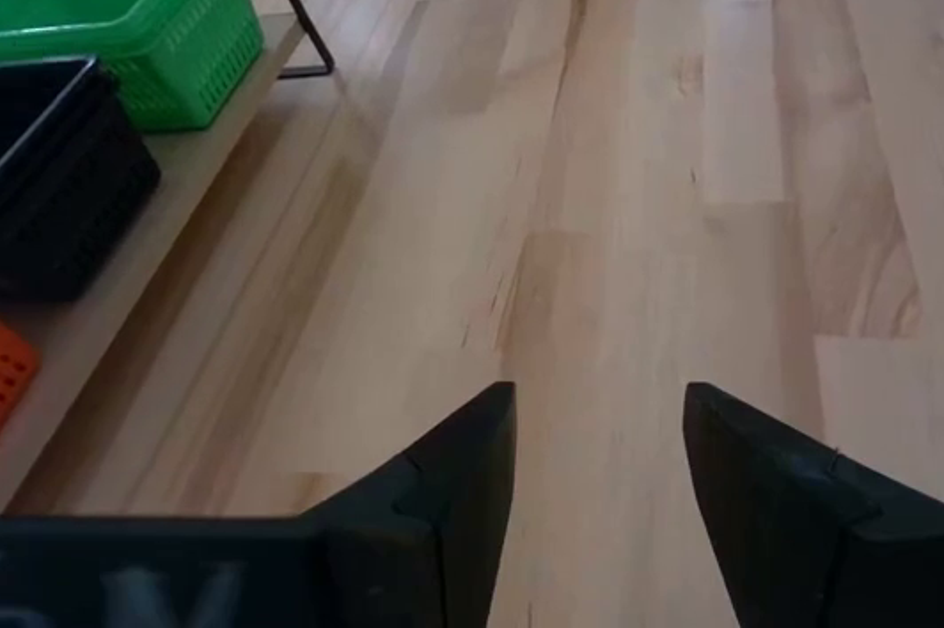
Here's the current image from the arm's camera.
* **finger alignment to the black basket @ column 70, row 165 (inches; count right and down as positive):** [-9, -1]
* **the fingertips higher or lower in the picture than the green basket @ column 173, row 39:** lower
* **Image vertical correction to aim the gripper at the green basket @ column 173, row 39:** up
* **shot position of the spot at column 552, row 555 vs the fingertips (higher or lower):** lower
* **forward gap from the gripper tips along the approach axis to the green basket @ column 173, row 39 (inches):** 10
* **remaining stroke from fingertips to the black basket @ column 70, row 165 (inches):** 7
